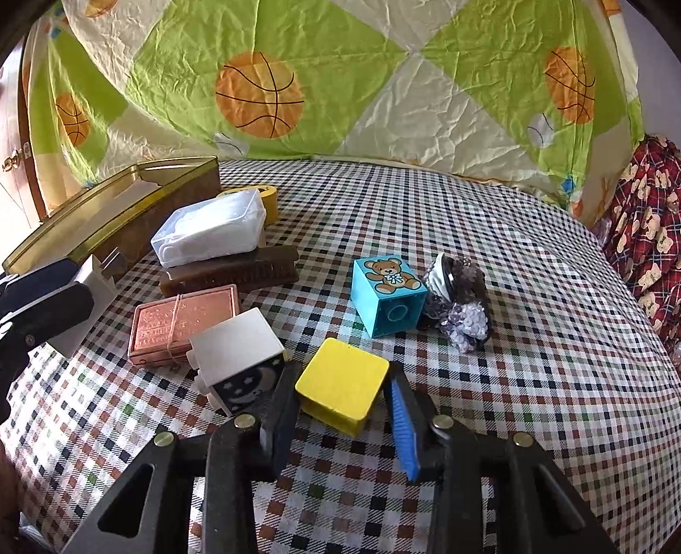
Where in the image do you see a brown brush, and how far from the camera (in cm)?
(231, 274), 17.3 cm

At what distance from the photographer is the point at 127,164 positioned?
0.44 metres

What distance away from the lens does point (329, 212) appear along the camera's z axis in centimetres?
29.3

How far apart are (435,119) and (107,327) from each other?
0.49m

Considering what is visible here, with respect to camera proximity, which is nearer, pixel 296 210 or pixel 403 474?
pixel 403 474

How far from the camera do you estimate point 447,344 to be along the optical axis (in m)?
0.16

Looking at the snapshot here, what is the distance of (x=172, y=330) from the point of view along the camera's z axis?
131mm

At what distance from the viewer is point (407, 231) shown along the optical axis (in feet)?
0.87

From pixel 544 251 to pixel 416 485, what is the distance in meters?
0.30

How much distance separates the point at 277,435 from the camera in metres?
0.07

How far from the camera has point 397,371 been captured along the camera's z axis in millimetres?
104

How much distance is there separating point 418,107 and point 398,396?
0.43 m

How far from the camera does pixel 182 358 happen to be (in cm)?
13.1

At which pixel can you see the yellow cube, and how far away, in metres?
(343, 386), 0.097 metres

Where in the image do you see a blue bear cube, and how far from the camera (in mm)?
[388, 294], 144 mm

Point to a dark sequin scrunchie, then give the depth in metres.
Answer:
(457,307), 0.146 metres

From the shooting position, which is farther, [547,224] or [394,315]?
[547,224]

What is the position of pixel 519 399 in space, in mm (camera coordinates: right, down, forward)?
(105, 69, 124)

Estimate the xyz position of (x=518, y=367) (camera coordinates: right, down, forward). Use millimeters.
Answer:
(115, 55, 143)

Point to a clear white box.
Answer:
(210, 231)

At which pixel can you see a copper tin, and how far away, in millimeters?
[184,323], 137 millimeters

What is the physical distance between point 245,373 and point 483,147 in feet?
1.56

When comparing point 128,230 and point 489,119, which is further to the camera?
point 489,119
